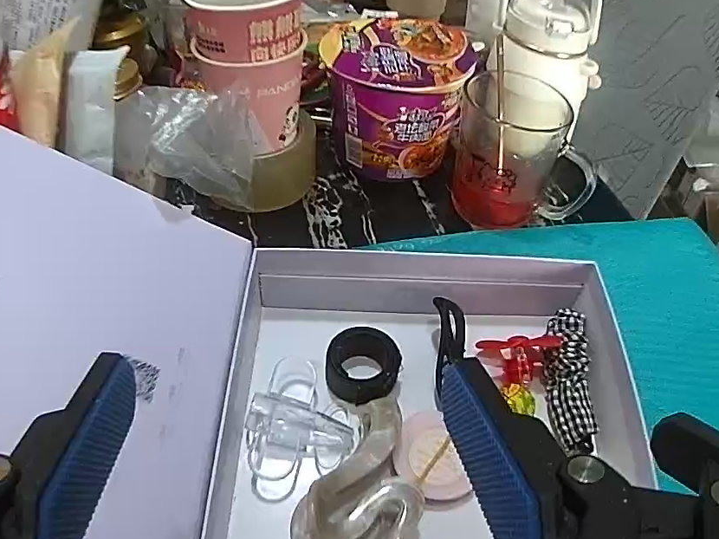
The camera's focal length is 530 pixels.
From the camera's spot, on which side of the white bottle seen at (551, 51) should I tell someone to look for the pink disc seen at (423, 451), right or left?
left
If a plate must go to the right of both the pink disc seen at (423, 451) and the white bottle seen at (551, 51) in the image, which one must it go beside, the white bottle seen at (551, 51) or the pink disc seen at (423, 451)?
the white bottle
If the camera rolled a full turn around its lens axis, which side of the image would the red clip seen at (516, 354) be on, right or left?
right
